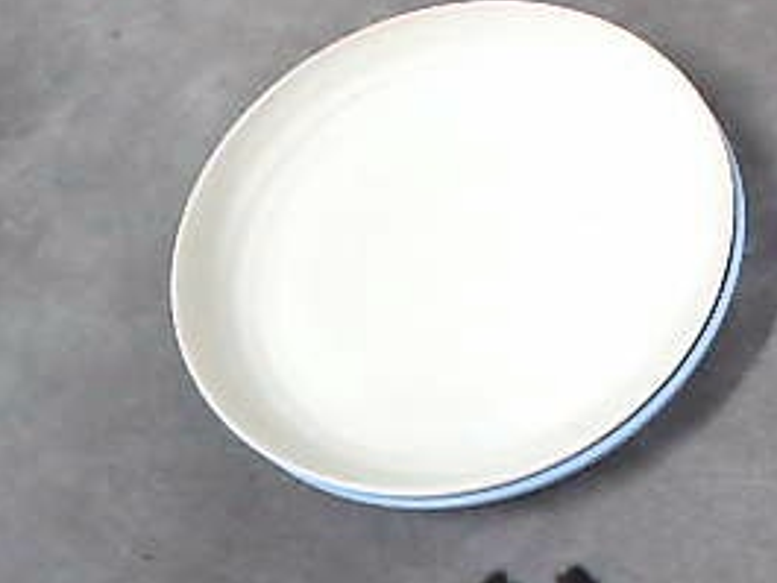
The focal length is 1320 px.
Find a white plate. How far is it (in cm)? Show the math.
Pixel: (458, 244)
Edge pixels: (262, 449), (658, 54)
Size in pixels = √((658 - 262)² + (449 - 54)²) = 559 px
Actual size ≈ 19.7 cm
Depth = focal length × actual size / size in pixels = 1320 × 19.7 / 559 = 46.5 cm
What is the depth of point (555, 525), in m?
0.428
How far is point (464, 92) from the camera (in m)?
0.517
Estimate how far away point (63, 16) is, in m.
0.628
